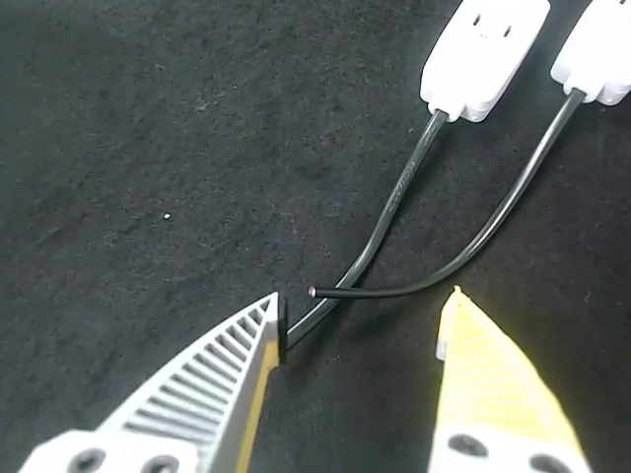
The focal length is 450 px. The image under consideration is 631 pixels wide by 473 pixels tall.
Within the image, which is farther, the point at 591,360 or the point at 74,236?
the point at 74,236

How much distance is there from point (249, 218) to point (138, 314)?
0.183ft

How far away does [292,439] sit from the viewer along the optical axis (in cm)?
15.1

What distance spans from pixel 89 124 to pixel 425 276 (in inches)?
6.14

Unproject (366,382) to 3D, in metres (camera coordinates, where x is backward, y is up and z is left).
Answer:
(-0.153, -0.052, -0.021)

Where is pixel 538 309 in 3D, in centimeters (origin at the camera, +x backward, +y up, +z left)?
(-15.2, -2.7, -7.9)

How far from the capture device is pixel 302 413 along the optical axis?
15.3cm

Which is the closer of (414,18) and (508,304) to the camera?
(508,304)

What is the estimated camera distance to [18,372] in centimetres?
17.1

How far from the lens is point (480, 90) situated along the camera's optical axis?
16.1 centimetres

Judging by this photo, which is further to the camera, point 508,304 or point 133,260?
point 133,260

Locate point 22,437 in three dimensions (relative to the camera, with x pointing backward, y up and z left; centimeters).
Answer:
(-16.4, -7.6, 10.3)

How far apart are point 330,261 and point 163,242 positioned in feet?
0.219

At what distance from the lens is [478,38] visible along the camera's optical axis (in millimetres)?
164

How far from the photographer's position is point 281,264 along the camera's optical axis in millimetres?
168

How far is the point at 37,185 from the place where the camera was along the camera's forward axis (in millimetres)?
193

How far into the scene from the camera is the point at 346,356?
0.512 feet

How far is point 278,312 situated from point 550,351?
0.095 m

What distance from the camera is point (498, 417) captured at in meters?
0.082

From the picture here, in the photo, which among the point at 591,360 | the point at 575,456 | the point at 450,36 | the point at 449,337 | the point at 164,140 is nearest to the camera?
the point at 575,456

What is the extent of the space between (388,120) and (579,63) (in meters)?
0.069

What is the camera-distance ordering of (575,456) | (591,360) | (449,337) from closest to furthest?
1. (575,456)
2. (449,337)
3. (591,360)

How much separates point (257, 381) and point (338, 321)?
63mm
